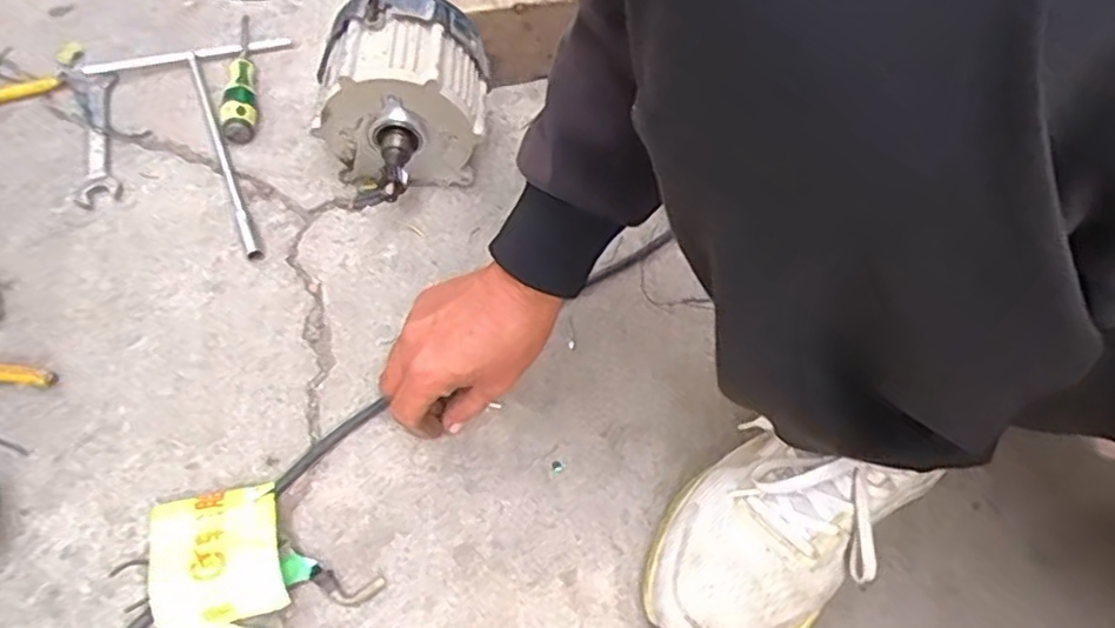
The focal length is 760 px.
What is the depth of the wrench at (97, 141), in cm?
70.4
